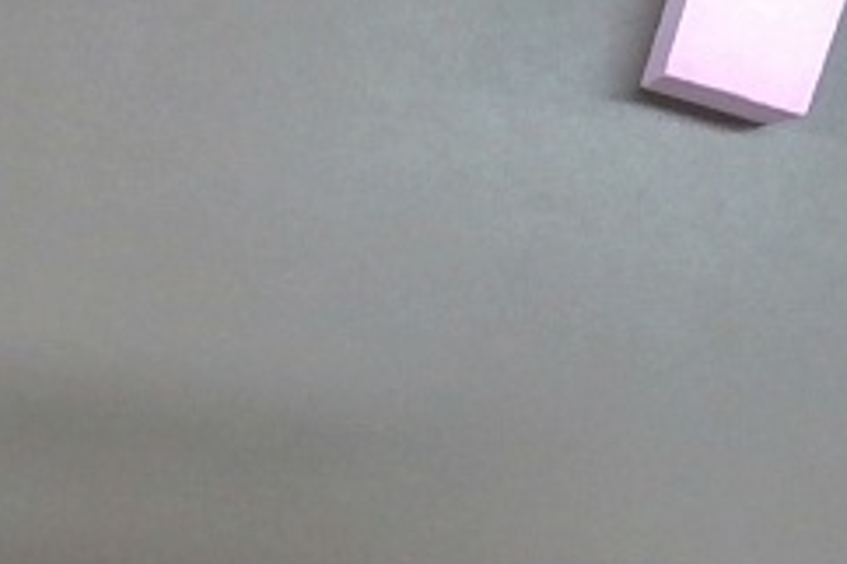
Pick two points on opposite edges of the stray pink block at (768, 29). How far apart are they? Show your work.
Physical span ≈ 6.4 cm
Edge pixels: (669, 0), (827, 47)
Span in pixels = √((827 − 669)² + (47 − 0)²) = 165 px
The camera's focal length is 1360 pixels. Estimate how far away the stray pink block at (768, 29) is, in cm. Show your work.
Depth = focal length × physical span / span in pixels = 1360 × 6.4 / 165 = 52.8 cm
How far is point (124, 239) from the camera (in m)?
0.629
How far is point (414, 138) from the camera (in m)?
0.608
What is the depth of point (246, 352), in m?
0.632
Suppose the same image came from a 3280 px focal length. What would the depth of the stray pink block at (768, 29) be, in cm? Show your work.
Depth = focal length × physical span / span in pixels = 3280 × 6.4 / 165 = 127.2 cm
